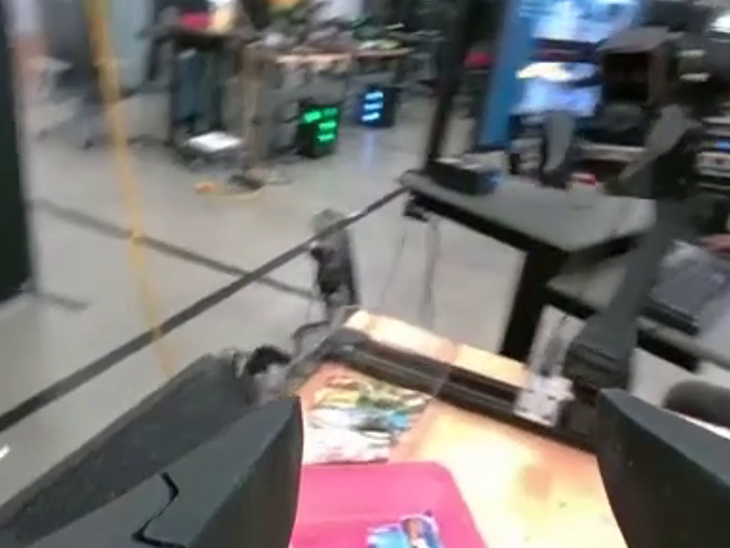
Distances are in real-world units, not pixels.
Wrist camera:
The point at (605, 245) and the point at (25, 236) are 225.9 centimeters apart.
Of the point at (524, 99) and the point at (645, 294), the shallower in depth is the point at (645, 294).
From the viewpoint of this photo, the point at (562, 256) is 112.7 centimeters away.
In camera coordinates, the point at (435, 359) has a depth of 90.5 centimeters.
